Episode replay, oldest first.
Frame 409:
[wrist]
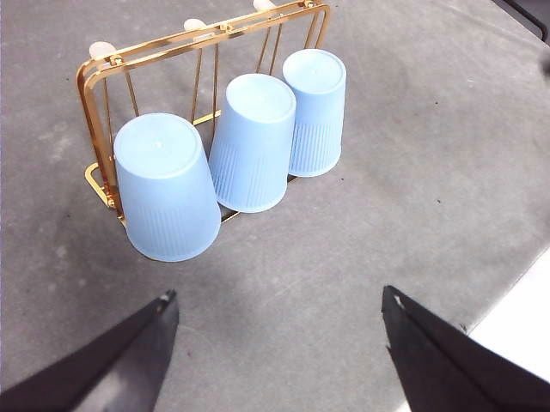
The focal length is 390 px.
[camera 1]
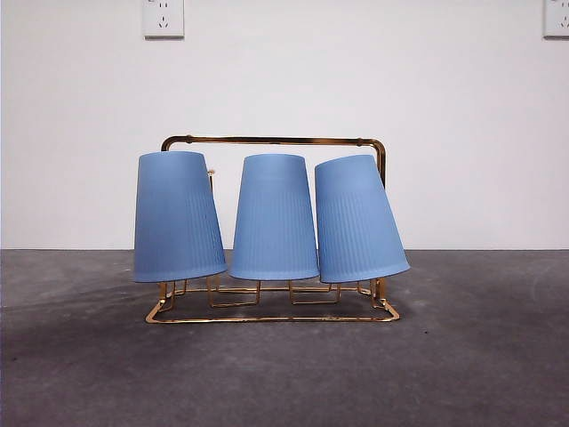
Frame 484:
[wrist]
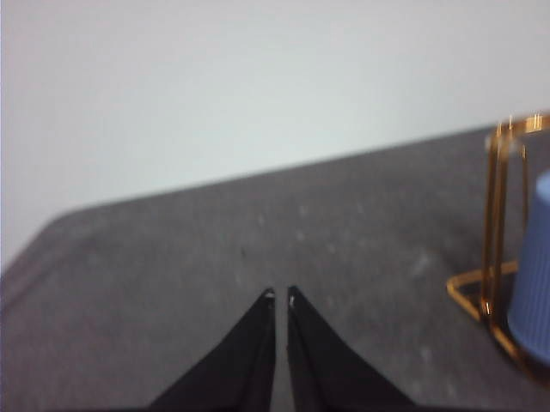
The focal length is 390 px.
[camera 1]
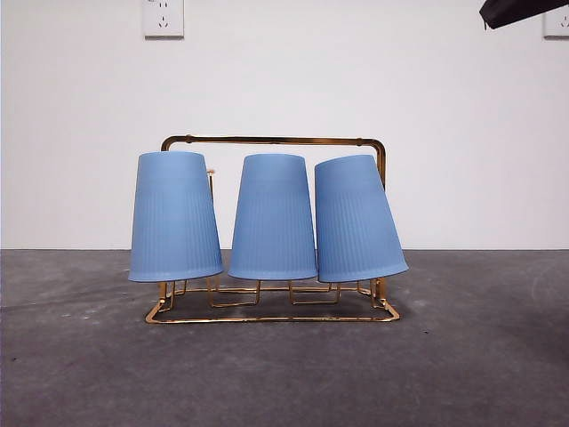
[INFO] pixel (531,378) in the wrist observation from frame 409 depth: 2.9 in
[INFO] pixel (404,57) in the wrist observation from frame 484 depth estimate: 27.4 in
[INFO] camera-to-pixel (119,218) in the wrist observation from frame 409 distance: 15.2 in
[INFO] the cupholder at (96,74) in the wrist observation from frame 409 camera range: 10.0 in
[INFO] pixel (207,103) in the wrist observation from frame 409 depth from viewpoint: 19.5 in
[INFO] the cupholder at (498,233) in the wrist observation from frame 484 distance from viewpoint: 11.4 in
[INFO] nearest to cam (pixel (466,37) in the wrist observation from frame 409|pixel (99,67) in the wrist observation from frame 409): pixel (99,67) in the wrist observation from frame 409
